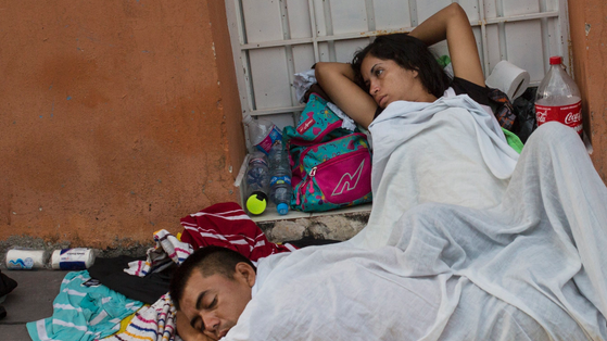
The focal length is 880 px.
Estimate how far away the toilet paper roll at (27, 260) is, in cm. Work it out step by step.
Edge pixels: (5, 259), (44, 259)
Actual span ≈ 18.6 cm
Span in pixels = 44 − 5 = 39 px
Distance from the camera = focal length × actual span / span in pixels = 880 × 18.6 / 39 = 419.7 cm
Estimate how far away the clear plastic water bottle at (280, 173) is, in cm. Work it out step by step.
Edge pixels: (279, 140), (281, 215)
Actual span ≈ 36.9 cm
Span in pixels = √((281 − 279)² + (215 − 140)²) = 75 px
Distance from the camera = focal length × actual span / span in pixels = 880 × 36.9 / 75 = 433.0 cm
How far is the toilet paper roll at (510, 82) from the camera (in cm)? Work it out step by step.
Edge pixels: (492, 68), (525, 90)
Actual span ≈ 19.7 cm
Span in pixels = √((525 − 492)² + (90 − 68)²) = 40 px
Distance from the camera = focal length × actual span / span in pixels = 880 × 19.7 / 40 = 433.4 cm
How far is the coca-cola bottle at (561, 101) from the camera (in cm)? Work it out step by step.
Edge pixels: (550, 57), (580, 136)
Actual span ≈ 40.8 cm
Span in pixels = √((580 − 550)² + (136 − 57)²) = 85 px
Distance from the camera = focal length × actual span / span in pixels = 880 × 40.8 / 85 = 422.4 cm
